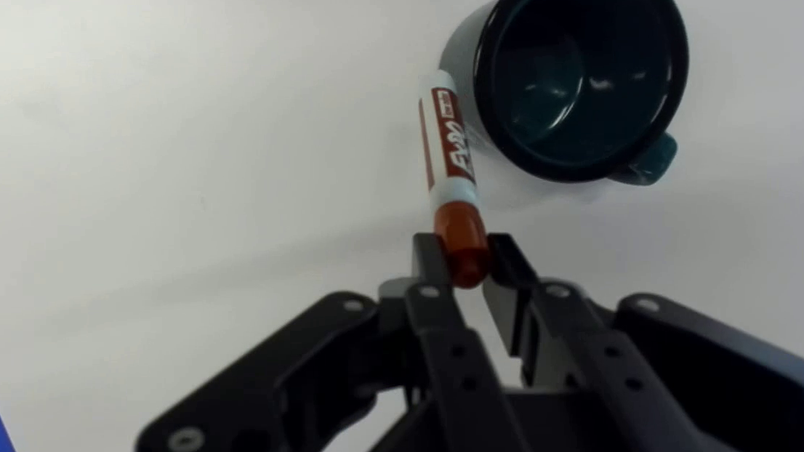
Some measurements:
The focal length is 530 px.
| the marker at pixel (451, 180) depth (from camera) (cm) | 18.5 |
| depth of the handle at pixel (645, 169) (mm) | 274 |
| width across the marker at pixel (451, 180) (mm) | 16 |
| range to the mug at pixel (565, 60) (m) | 0.323 |
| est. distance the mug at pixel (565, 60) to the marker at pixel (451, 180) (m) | 0.184 |
